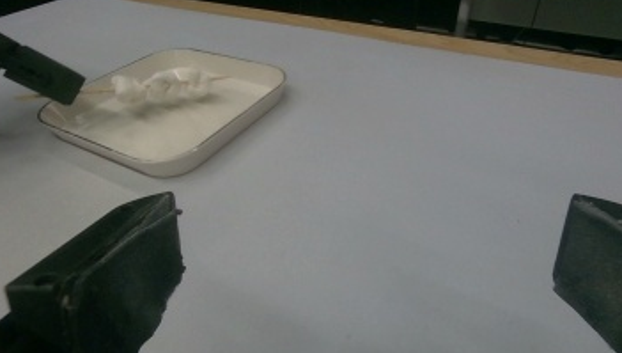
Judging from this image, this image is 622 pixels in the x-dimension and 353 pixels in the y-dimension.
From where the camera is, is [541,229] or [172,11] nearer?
[541,229]

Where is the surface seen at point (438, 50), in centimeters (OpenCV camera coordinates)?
(13.3, -13.1, 39.7)

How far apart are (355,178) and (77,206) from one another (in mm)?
172

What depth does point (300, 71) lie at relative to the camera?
14.64 inches

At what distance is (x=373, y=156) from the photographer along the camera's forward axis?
0.262 meters

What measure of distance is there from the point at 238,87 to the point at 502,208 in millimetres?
239

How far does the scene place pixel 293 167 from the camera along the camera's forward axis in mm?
258

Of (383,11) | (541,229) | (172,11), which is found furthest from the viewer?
(383,11)

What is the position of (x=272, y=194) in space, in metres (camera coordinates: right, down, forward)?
(-0.024, 0.011, 0.238)

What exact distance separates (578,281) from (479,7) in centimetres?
168.9

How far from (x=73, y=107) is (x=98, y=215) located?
134 mm

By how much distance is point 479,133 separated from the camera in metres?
0.277

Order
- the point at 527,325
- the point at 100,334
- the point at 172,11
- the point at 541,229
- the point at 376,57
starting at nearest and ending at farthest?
1. the point at 100,334
2. the point at 527,325
3. the point at 541,229
4. the point at 376,57
5. the point at 172,11

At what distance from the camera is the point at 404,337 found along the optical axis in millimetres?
162

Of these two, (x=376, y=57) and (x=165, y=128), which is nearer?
(x=165, y=128)

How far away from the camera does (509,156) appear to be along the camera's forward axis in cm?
25.4

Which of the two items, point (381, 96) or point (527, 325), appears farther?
point (381, 96)

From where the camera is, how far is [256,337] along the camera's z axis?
6.59 inches

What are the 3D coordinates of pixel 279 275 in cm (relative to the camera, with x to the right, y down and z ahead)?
(-1.6, 5.0, 19.2)

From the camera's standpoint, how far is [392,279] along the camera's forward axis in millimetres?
186

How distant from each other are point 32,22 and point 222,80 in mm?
359

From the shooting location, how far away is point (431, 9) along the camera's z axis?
161.4cm

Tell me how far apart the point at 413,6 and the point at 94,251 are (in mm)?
1805
